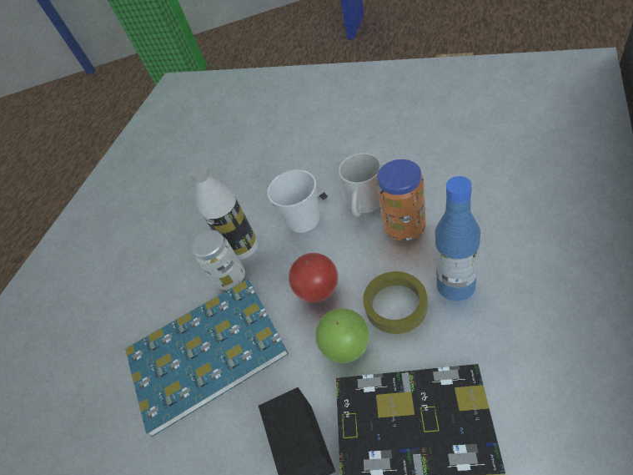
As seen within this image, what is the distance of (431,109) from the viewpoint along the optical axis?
39.80 inches

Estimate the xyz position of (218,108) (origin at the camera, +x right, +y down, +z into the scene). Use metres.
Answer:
(-0.262, -0.344, 1.207)

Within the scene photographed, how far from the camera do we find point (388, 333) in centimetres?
70.8

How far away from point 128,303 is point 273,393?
1.170 feet

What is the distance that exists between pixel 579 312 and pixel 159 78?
1.910 m

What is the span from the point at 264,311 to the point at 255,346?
0.063 m

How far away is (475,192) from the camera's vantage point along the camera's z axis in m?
0.841

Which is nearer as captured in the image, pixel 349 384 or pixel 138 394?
pixel 349 384

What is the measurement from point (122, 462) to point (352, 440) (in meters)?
0.350

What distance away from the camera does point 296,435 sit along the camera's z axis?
1.851 feet

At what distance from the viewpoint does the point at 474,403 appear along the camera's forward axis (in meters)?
0.599

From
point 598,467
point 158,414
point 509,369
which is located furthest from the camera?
point 158,414

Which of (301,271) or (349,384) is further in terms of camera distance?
(301,271)

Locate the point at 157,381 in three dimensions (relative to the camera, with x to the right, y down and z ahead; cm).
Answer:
(-25.5, 23.1, 72.6)

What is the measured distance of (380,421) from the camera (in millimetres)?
611

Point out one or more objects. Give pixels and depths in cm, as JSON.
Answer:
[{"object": "book", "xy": [202, 356], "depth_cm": 73.7}, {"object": "bottle", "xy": [457, 243], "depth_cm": 60.6}, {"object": "jar", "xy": [218, 260], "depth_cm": 75.8}]

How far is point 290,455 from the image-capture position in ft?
1.808

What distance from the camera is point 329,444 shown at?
62.7cm
